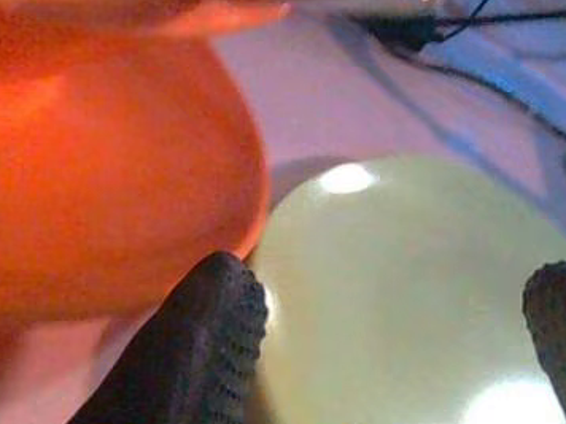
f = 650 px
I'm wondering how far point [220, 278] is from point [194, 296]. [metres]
0.006 m
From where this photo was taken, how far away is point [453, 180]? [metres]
0.285 m
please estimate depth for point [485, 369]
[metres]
0.208 m
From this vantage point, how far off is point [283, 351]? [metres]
0.160 m
